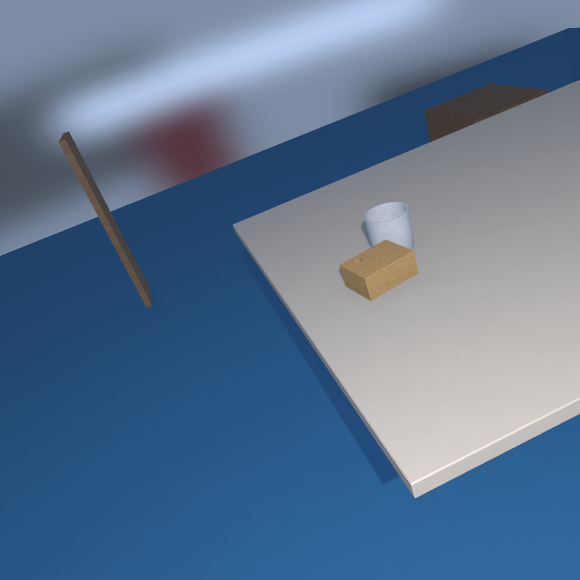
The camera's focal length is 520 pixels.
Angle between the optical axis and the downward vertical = 61°
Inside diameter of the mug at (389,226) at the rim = 94mm
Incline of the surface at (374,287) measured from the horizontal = 90°
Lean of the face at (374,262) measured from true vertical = 90°
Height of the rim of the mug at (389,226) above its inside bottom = 89mm
